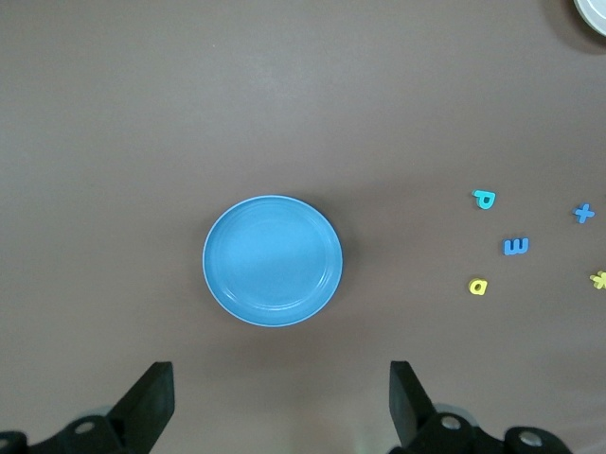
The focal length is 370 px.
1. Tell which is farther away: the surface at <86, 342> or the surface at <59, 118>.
surface at <86, 342>
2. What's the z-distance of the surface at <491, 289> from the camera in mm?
572
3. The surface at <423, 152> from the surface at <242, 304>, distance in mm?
341
